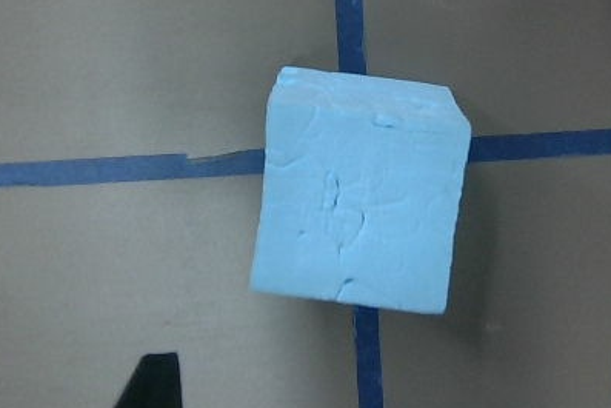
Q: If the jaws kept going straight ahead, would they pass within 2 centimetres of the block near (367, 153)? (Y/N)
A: N
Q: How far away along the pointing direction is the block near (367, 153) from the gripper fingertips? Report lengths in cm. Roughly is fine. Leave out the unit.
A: 5
